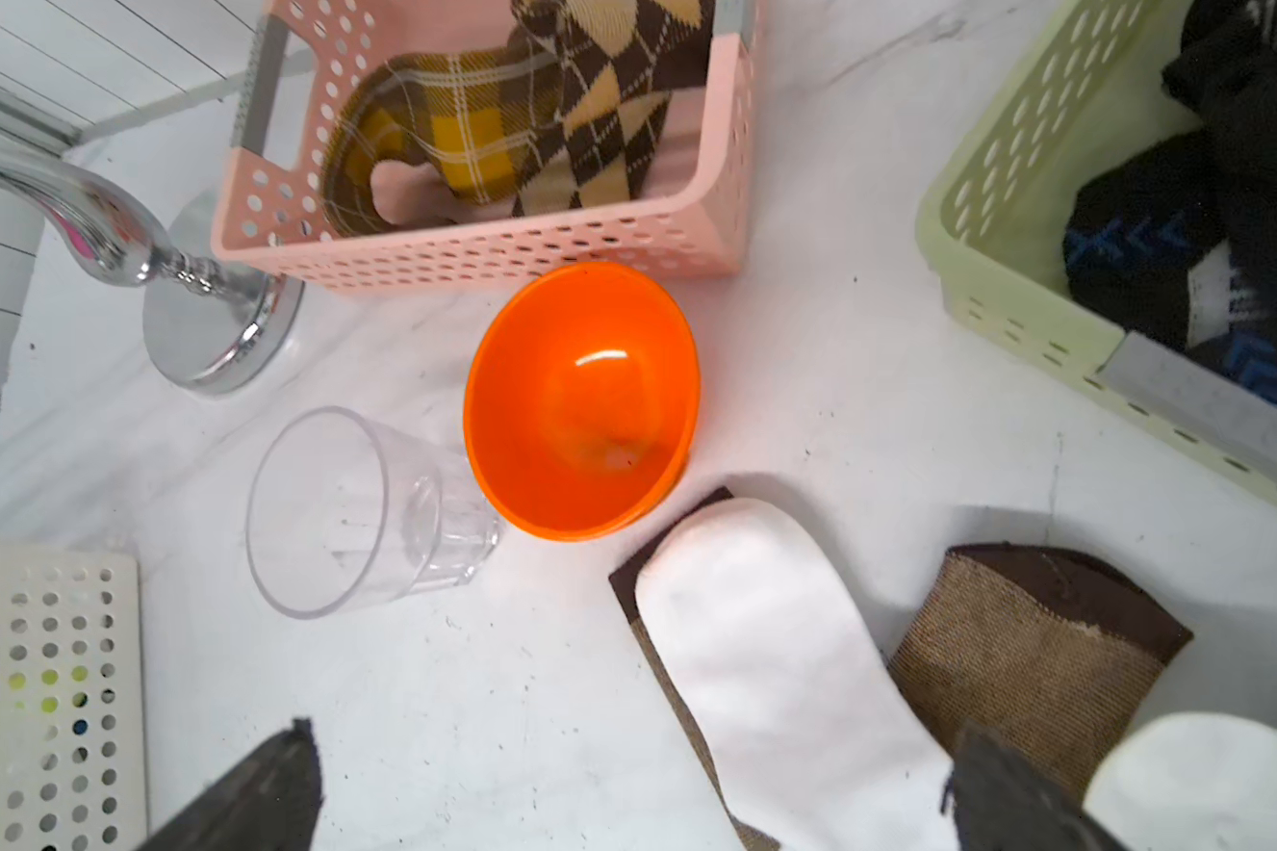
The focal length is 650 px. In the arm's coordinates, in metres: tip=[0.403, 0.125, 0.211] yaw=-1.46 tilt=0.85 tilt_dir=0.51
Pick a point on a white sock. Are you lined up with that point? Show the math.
White sock: pixel (777, 653)
Where the gripper would land if lowered vertically: (821, 679)
Gap right in the image ≈ -0.018 m
Gap up in the image ≈ 0.008 m
Image right, in the arm's axes = (cos(yaw), sin(yaw)) = (cos(-1.46), sin(-1.46)) = (0.111, -0.994)
Image up, in the arm's axes = (-sin(yaw), cos(yaw)) = (0.994, 0.111)
Move = gap right * image right + gap up * image up = -0.018 * (0.111, -0.994) + 0.008 * (0.994, 0.111) = (0.006, 0.019) m
Goal = tip + move = (0.403, 0.125) + (0.006, 0.019) = (0.409, 0.144) m
Distance to move = sqrt(0.006^2 + 0.019^2) = 0.01992 m
Lined up (within 0.02 m)? 0.01992 < 0.02, so yes
